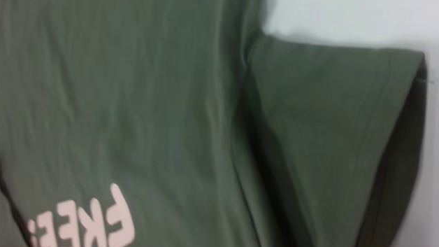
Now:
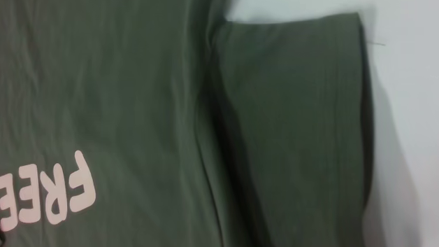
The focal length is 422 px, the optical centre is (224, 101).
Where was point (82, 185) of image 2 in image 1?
[120, 221]
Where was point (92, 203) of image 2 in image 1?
[131, 239]
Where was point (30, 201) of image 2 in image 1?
[70, 239]
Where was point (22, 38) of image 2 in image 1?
[56, 72]
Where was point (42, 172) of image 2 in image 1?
[80, 208]
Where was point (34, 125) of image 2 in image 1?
[71, 160]
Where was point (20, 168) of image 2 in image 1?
[59, 205]
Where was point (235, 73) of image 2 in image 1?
[274, 89]
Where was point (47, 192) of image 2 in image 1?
[86, 230]
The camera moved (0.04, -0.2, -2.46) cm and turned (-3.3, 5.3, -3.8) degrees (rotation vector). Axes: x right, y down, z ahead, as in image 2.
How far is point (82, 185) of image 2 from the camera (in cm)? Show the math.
Match in image 1: (120, 221)
Lens distortion: small
Without the rotation = (120, 221) rotated by (3.3, -5.3, 3.8) degrees = (72, 190)
Shift in x = 72 − 82 = -10 px
Pixels from centre = 72 − 224 = -152 px
Depth = (focal length × move right − pixels from centre × move ahead) ÷ shift = (422 × 0.04 − (-152) × (-2.46)) ÷ (-10) = (16.88 − 373.92) ÷ (-10) = -357.04 ÷ (-10) = 35.7 cm
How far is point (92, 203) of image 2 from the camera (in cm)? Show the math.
Match in image 1: (131, 239)
Lens distortion: small
Without the rotation = (131, 239) rotated by (3.3, -5.3, 3.8) degrees = (83, 208)
Shift in x = 83 − 92 = -9 px, too small to triangulate
Depth ≈ 34.0 cm
